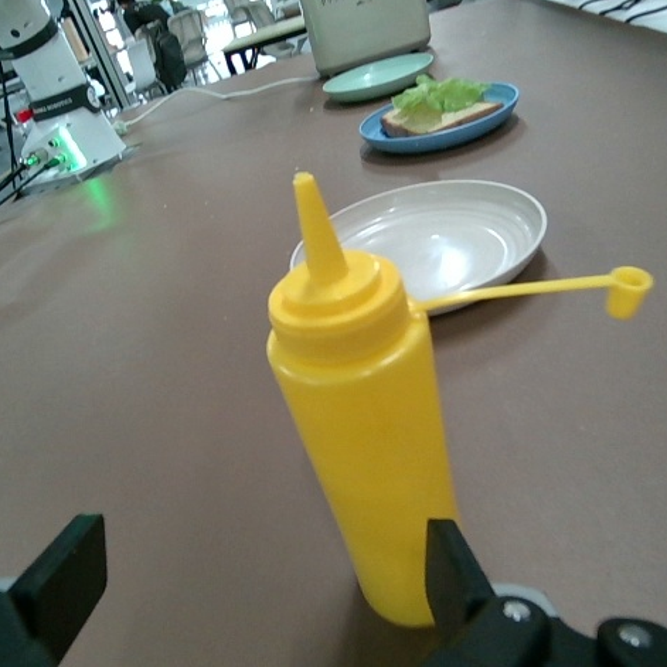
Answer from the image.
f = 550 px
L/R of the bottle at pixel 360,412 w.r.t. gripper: Right
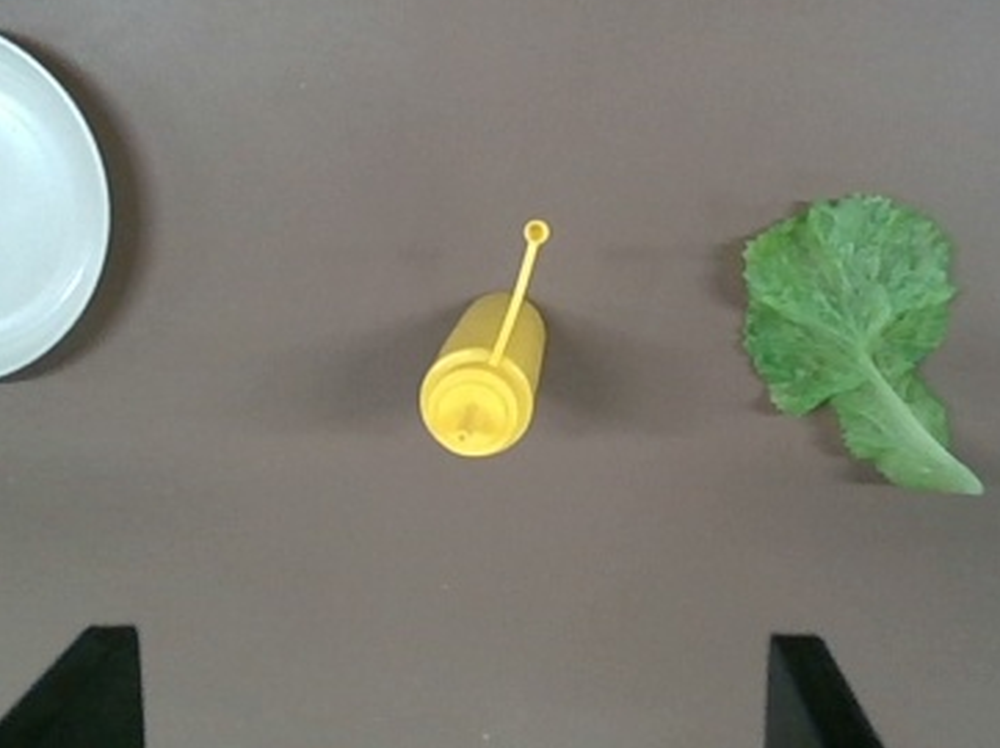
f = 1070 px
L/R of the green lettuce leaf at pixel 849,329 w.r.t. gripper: Right
